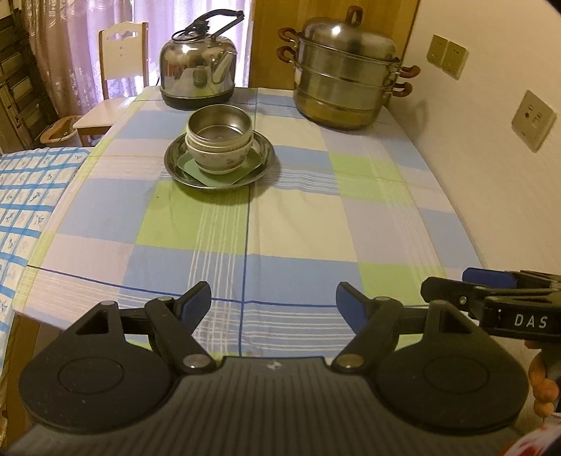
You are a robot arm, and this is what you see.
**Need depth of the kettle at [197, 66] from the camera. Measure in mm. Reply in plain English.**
Looking through the camera, the kettle at [197, 66] is about 560 mm away.

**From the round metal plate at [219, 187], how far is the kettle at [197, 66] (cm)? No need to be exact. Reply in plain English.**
The distance from the round metal plate at [219, 187] to the kettle at [197, 66] is 38 cm.

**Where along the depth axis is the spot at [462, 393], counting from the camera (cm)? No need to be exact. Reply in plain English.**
In camera coordinates, the spot at [462, 393] has a depth of 4 cm.

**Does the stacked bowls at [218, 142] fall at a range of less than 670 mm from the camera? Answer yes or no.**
yes

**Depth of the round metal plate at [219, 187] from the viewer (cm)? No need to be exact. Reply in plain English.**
Looking through the camera, the round metal plate at [219, 187] is about 42 cm away.

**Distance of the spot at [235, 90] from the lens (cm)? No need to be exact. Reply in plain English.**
The estimated depth of the spot at [235, 90] from the camera is 76 cm.

